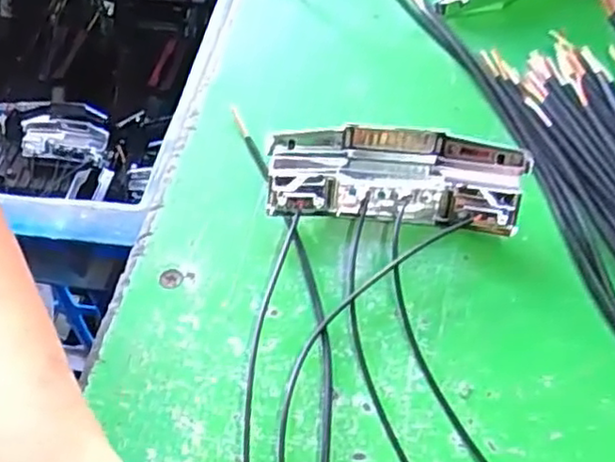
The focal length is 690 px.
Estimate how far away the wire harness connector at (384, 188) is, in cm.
28.0
